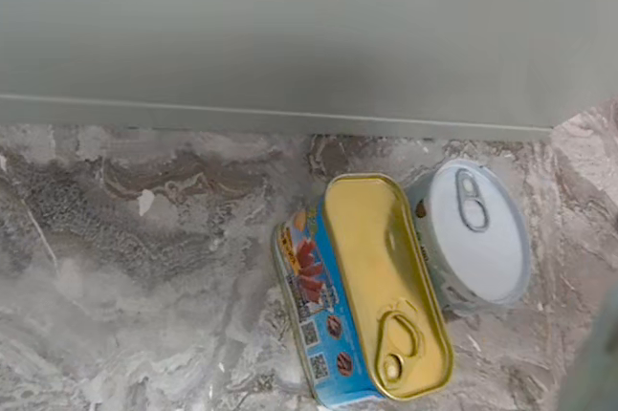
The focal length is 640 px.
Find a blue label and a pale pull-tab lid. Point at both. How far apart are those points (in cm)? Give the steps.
Blue label: at (365, 291), depth ≈ 29.2 cm
Pale pull-tab lid: at (475, 235), depth ≈ 33.2 cm
Gap in the image plane ≈ 6.5 cm
Depth gap = 33.2 − 29.2 = 4.0 cm
Straight-line distance = √(gap in the image plane² + depth gap²) = √(6.5² + 4.0²) = 7.6 cm
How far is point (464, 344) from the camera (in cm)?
39.1
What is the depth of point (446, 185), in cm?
33.0
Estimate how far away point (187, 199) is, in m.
0.311
